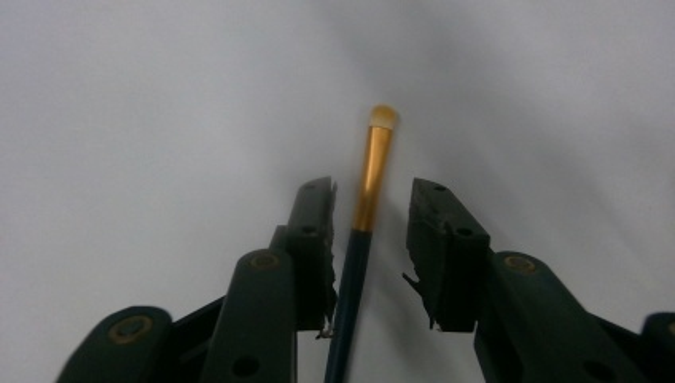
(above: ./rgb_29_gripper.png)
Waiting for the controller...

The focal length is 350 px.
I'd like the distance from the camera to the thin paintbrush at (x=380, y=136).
120 mm

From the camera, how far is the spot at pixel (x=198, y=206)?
124 mm

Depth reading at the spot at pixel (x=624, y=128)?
128 mm

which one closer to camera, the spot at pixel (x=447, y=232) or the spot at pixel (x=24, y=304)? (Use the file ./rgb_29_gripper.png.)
the spot at pixel (x=447, y=232)

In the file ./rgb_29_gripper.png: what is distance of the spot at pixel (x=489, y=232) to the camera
127 mm

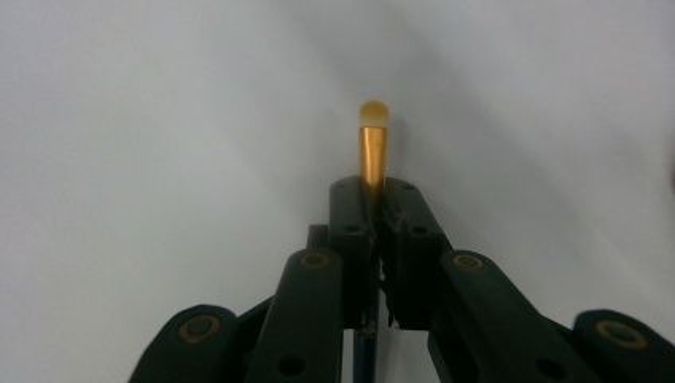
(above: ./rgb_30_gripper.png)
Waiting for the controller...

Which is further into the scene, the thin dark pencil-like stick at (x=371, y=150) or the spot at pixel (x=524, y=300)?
the thin dark pencil-like stick at (x=371, y=150)

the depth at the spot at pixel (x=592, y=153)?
131 mm

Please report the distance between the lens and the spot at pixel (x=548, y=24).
131 mm

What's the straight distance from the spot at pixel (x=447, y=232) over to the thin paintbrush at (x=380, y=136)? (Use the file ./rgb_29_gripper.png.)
53 mm

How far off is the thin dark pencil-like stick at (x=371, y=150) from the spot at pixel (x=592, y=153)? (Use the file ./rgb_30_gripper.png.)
98 mm

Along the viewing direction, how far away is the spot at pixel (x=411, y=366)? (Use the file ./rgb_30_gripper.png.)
124 mm

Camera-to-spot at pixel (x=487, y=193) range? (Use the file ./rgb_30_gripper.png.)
128 mm

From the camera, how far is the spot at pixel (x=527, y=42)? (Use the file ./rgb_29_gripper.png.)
126 mm

